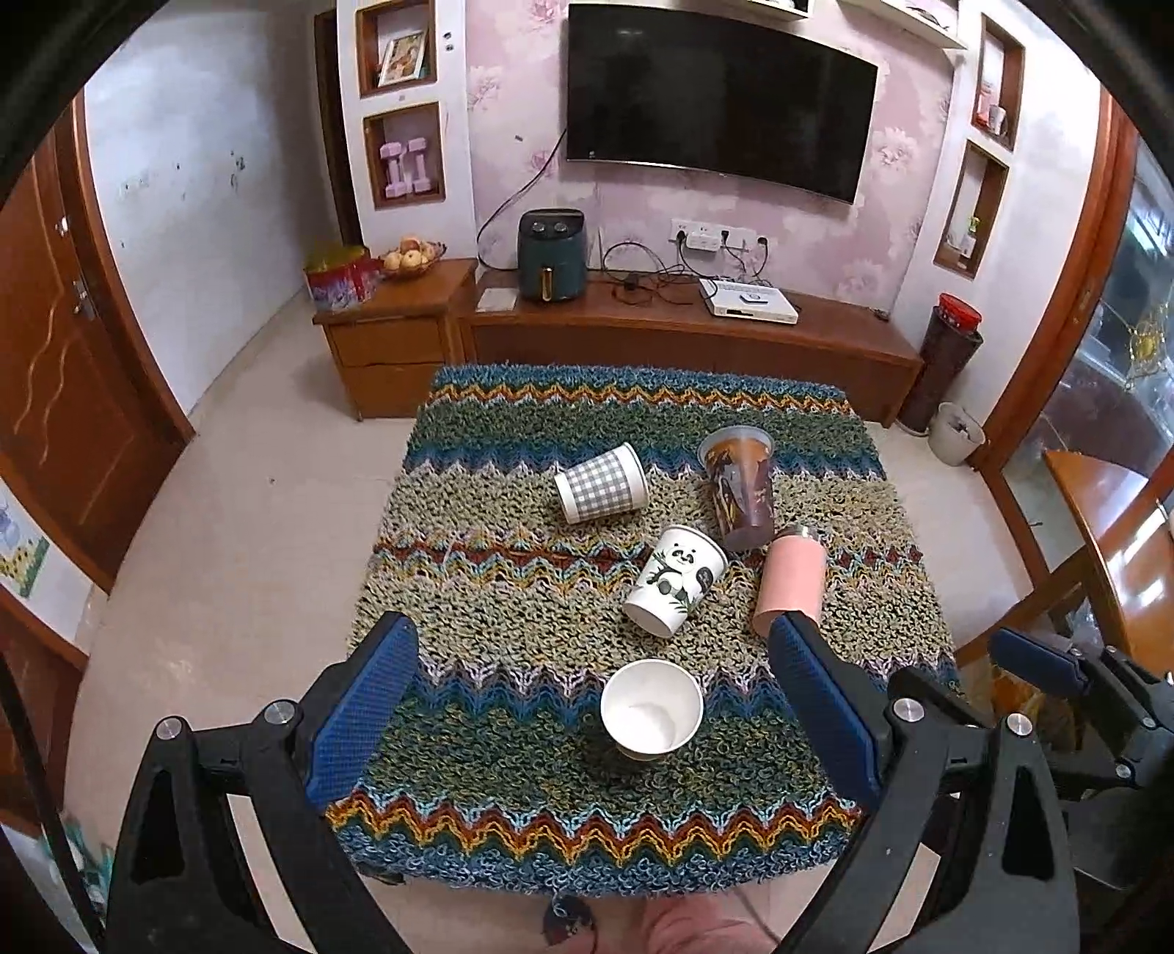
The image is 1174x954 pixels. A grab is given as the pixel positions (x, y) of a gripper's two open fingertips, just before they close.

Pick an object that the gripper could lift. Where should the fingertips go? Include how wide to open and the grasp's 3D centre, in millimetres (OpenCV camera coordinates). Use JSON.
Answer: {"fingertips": [[598, 683], [692, 746]], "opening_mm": 90, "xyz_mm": [43, 173, 316]}

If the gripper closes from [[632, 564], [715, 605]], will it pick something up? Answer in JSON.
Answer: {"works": true}

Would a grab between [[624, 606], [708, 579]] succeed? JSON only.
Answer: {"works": false, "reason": "finger_hits_object"}

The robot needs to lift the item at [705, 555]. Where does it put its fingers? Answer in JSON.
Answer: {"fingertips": [[634, 564], [711, 608]]}

